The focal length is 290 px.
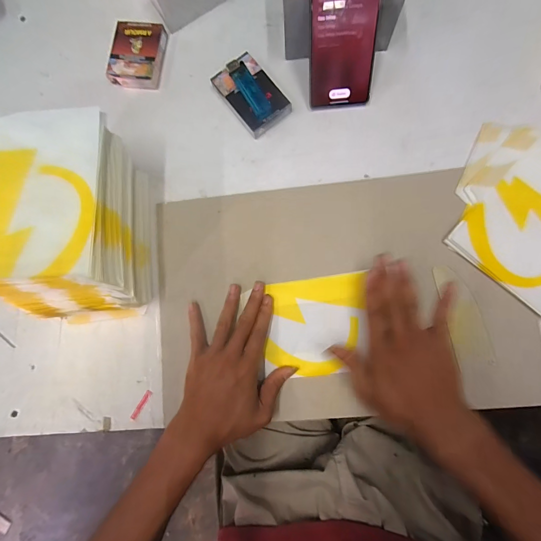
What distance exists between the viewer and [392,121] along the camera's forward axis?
369mm

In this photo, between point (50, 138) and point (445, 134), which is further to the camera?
point (445, 134)

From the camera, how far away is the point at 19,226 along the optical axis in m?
0.283

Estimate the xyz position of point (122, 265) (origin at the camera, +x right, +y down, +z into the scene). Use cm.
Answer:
(-15.6, -0.5, 30.6)

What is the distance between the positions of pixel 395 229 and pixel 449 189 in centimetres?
8.2

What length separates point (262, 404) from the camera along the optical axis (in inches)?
12.36

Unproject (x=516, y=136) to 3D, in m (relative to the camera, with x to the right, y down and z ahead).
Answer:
(0.295, -0.161, 0.348)

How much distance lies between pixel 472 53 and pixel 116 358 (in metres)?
0.596

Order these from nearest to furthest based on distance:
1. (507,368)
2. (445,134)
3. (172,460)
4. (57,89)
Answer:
(172,460), (507,368), (445,134), (57,89)

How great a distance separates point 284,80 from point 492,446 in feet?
1.518

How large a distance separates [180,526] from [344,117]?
134.5 centimetres

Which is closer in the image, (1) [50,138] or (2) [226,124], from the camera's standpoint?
(1) [50,138]

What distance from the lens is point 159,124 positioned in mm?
399

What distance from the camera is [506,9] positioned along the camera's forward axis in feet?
1.237

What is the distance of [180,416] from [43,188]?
26.7cm

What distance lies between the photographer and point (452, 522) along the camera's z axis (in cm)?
38.5

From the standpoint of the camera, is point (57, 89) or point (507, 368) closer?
point (507, 368)

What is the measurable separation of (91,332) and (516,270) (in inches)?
20.43

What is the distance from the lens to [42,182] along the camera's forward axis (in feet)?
0.922

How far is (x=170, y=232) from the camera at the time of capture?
377 millimetres

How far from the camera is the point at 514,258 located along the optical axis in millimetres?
333

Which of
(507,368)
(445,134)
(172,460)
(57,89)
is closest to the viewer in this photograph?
(172,460)

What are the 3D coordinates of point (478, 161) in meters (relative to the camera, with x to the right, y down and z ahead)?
(0.253, -0.132, 0.352)
